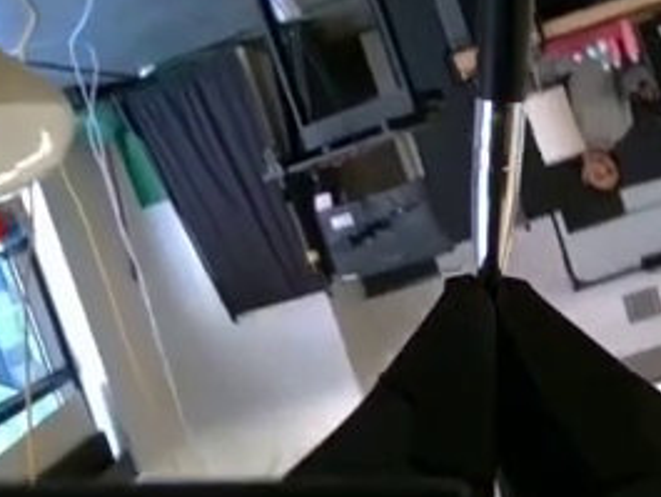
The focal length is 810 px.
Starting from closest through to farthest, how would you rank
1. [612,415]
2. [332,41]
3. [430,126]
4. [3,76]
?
[612,415] → [3,76] → [430,126] → [332,41]

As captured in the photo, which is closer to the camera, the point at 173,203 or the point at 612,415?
the point at 612,415

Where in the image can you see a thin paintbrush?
(492, 8)

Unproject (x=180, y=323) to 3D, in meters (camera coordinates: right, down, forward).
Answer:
(-0.873, 0.432, 4.993)

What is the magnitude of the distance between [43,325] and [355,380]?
181.6 cm

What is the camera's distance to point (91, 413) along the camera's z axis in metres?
4.991

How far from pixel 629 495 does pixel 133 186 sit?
198.67 inches

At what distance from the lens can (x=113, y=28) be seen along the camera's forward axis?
3.842 m

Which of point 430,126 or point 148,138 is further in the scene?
point 148,138

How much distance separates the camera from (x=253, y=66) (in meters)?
4.516

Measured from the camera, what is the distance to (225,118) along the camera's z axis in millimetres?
4642

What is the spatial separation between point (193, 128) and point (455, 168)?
2065 millimetres

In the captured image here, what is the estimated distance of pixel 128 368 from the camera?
4.988m

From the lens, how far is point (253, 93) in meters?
4.553

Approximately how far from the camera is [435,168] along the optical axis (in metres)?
3.144

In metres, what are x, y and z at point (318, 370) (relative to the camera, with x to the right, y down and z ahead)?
(-0.061, 0.718, 4.952)

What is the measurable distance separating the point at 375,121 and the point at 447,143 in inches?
11.71

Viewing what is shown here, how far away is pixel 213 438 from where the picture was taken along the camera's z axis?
5034 mm
